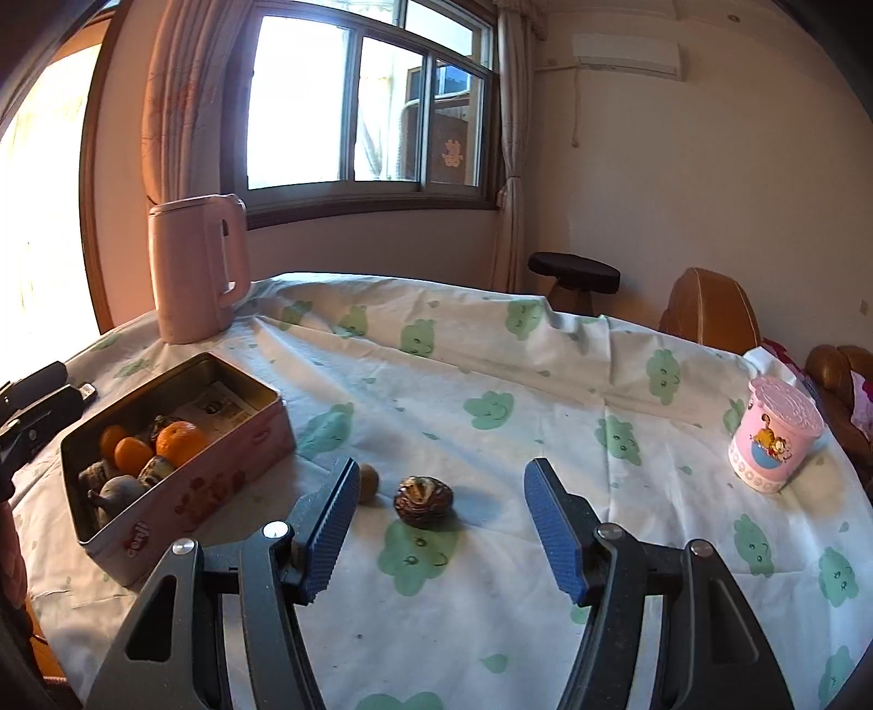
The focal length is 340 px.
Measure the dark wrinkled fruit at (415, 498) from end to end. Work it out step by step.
Real size: about 3.5 cm
Endpoints: (396, 492), (449, 510)
Size in pixels = sqrt((449 - 396)^2 + (510 - 492)^2) = 56 px
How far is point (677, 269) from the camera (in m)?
1.75
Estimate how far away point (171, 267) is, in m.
0.35
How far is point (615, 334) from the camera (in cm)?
34.4
